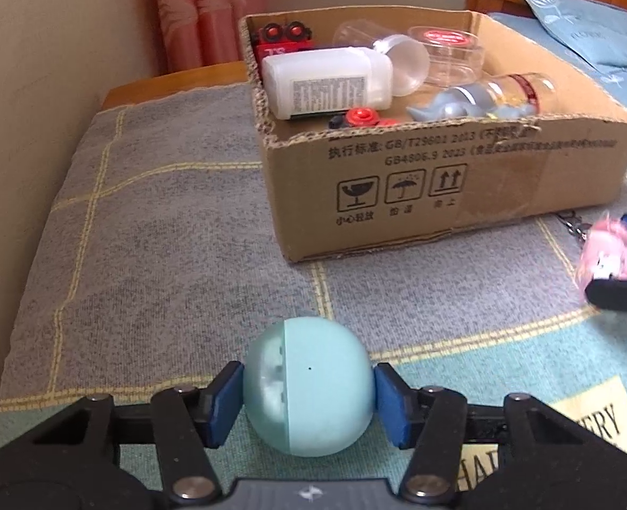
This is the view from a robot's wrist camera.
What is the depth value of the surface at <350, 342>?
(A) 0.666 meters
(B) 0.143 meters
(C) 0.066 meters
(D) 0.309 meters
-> (B)
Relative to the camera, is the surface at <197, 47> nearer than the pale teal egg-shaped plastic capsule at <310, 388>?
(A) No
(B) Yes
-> (A)
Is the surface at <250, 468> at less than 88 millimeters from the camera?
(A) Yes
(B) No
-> (B)
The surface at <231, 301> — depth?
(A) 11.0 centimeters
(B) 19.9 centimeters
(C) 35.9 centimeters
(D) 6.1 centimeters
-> (B)
